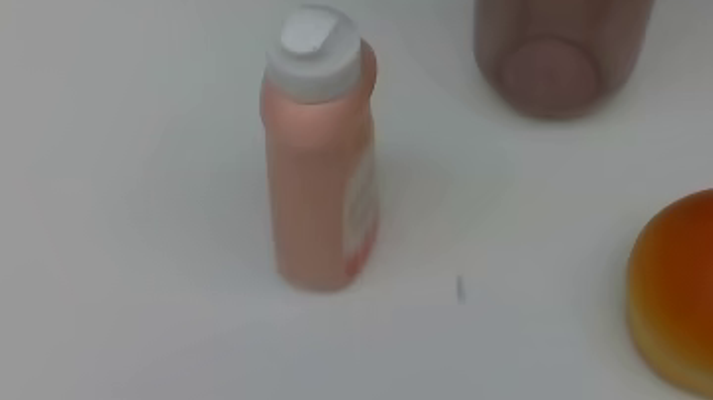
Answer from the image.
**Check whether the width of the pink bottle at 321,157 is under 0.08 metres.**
yes

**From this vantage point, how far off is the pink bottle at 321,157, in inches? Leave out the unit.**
13.8

